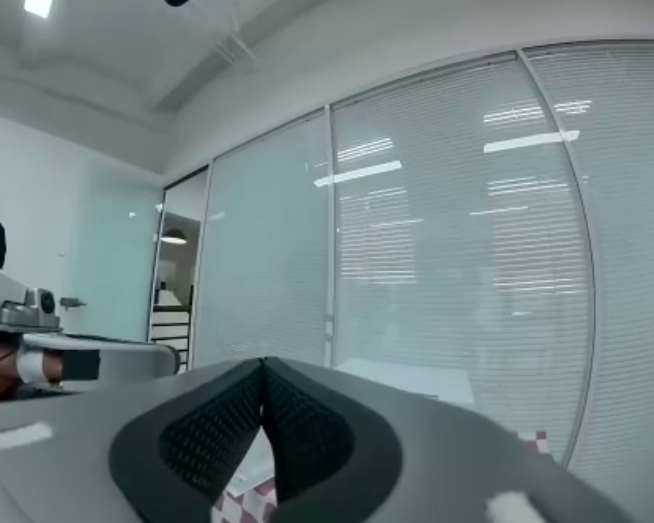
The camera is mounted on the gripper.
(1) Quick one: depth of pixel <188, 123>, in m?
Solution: 2.27 m
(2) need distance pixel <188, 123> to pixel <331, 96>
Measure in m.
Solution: 2.00 m
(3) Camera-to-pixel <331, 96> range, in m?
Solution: 1.40 m
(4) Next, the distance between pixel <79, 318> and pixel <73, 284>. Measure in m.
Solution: 0.36 m
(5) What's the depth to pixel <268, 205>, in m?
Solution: 1.52 m
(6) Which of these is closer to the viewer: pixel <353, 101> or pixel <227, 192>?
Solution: Pixel <353, 101>
